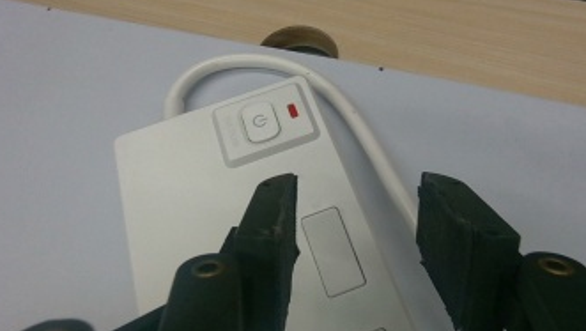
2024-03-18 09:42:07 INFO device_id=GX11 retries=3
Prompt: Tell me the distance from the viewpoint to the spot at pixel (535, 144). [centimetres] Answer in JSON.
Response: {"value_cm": 16.5}

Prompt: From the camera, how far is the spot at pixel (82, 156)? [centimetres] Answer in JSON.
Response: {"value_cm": 19.4}

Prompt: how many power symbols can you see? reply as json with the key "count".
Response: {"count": 1}

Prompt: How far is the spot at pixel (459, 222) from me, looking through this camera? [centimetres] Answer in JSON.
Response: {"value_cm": 7.6}

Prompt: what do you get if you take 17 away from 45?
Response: 45 minus 17 is 28.

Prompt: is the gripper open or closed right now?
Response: the gripper is open.

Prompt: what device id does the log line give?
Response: the device id is GX11.

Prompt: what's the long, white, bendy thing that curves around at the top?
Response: it's a cable.

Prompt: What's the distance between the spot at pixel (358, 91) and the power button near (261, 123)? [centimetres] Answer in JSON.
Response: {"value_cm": 5.9}

